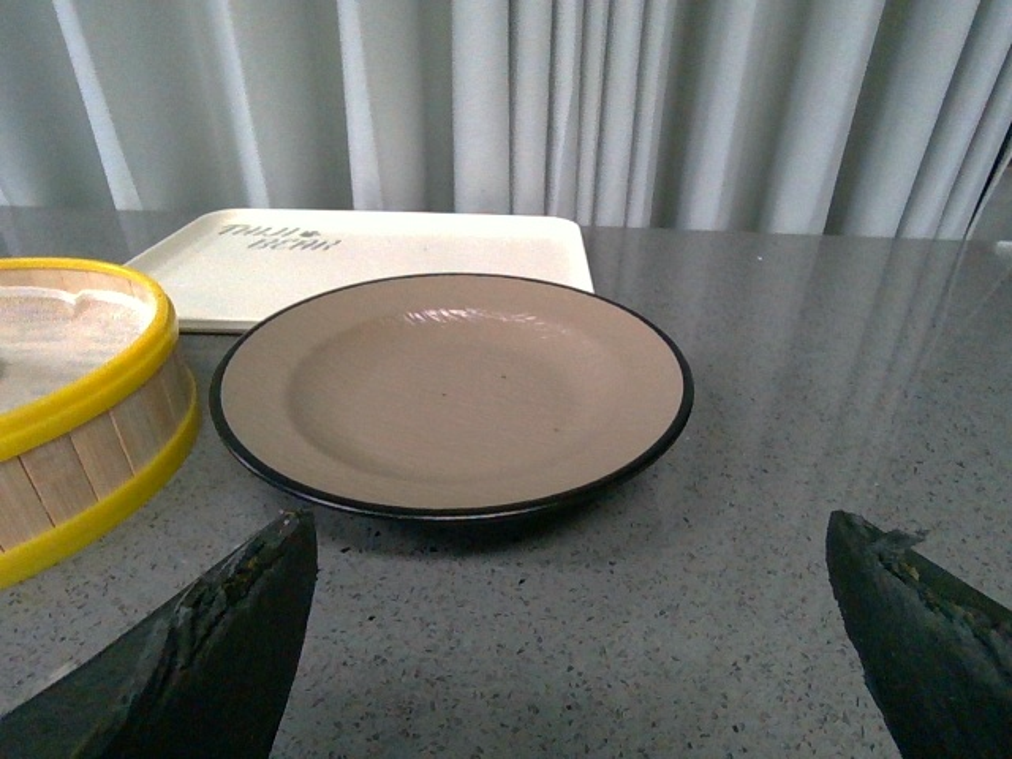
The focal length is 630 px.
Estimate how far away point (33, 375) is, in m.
0.33
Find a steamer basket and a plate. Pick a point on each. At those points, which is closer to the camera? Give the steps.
Steamer basket: at (71, 397), depth ≈ 23.9 cm
Plate: at (451, 388), depth ≈ 33.9 cm
Comparison: 23.9 < 33.9
Answer: steamer basket
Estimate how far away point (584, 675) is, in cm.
21.3
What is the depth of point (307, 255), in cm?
58.9
